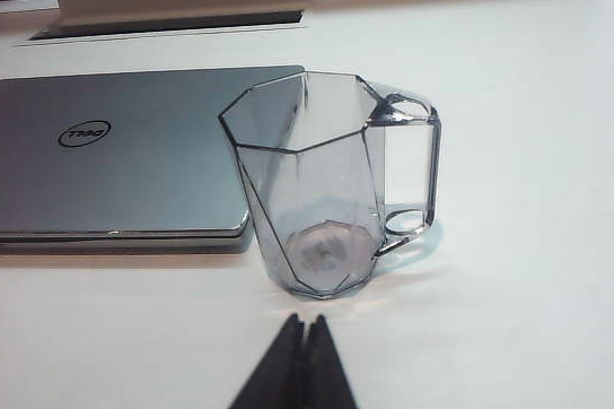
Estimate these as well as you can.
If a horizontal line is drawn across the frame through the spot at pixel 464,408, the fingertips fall above it.
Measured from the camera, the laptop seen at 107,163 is 37.6 cm away.
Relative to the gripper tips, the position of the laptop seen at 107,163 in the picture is higher.
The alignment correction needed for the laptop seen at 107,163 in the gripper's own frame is 17.8 cm left and 13.2 cm down.
